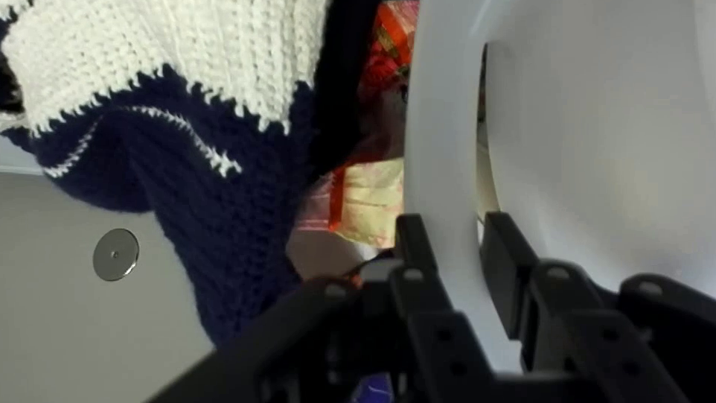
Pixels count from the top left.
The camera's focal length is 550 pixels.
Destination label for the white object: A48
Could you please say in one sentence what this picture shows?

It shows a close-up from a gripper's camera, with black jaws around the edge of a smooth white object, next to navy and white knitted fabric and some colourful, shiny material.

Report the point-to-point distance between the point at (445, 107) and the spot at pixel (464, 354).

about 9.7 centimeters

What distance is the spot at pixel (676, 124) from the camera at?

about 18.8 centimeters

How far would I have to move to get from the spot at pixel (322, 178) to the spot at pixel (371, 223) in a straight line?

about 4.0 centimeters

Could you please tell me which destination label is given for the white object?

The destination label given for the white object is A48.

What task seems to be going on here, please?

The gripper seems to be grasping or positioning itself around the edge of a smooth white object.

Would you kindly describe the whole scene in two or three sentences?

A navy and white knitted item lies on the left over a pale grey surface that has a small round metallic disc on it. On the right is a large, smooth white object with a curved rim, and black gripper fingers reach up from the bottom on either side of that rim. Between the knit and the white object there is some crinkled material in red, pink and pale yellow.

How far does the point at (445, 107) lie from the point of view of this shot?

about 17.2 centimeters

